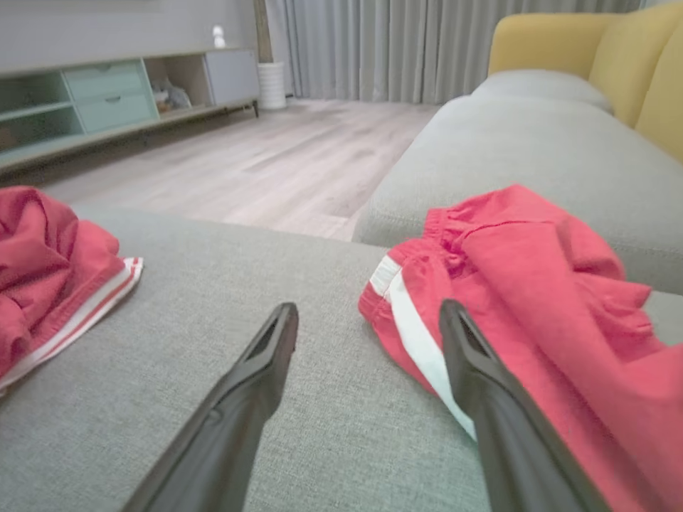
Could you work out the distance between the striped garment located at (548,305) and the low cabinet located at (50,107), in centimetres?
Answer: 220.6 centimetres
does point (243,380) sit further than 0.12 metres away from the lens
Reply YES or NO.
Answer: NO
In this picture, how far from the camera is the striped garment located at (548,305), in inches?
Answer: 5.6 inches
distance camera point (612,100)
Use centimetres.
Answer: 136.3 centimetres
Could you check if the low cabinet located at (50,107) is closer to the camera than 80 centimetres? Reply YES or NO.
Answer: NO
